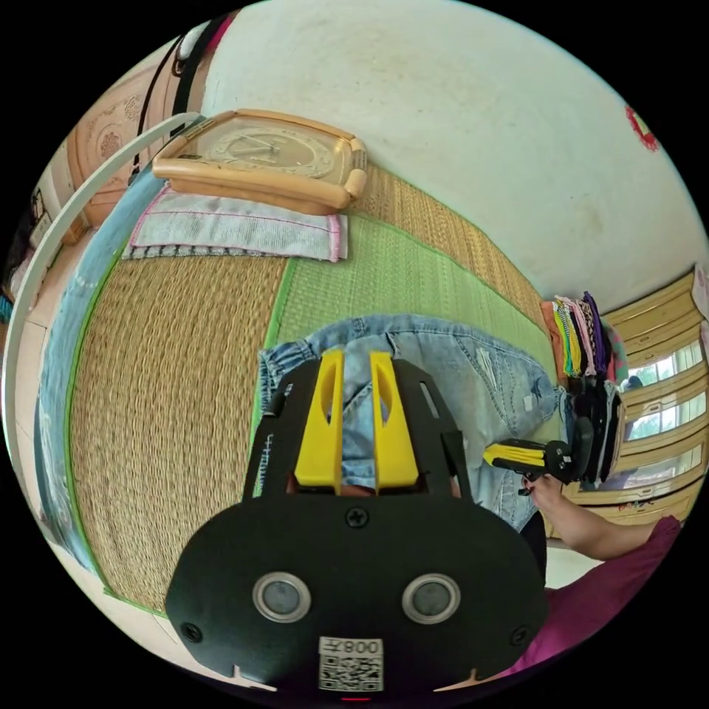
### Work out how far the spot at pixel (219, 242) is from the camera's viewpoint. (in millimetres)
284

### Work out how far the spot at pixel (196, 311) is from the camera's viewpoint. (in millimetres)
276

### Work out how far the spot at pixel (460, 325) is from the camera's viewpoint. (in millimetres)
523

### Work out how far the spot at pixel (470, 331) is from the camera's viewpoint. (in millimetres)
545

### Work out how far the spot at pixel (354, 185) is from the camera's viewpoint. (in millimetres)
368

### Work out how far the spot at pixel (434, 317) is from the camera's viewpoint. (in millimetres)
514

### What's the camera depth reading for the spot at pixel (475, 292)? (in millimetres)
650

